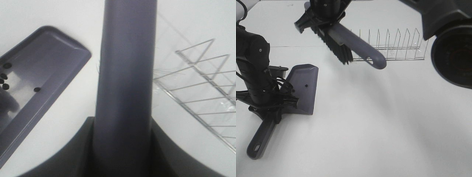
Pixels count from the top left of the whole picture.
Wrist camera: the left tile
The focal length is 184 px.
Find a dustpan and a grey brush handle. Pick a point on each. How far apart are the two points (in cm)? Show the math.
Dustpan: pixel (41, 74), depth ~ 30.2 cm
Grey brush handle: pixel (125, 81), depth ~ 9.0 cm
Offset in the image plane ~ 13.0 cm
Depth offset = 30.2 - 9.0 = 21.2 cm
Distance = sqrt(offset in the image plane**2 + depth offset**2) = sqrt(13.0**2 + 21.2**2) = 24.9 cm
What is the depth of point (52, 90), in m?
0.302
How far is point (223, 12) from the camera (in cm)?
42.6
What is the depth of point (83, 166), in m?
0.071
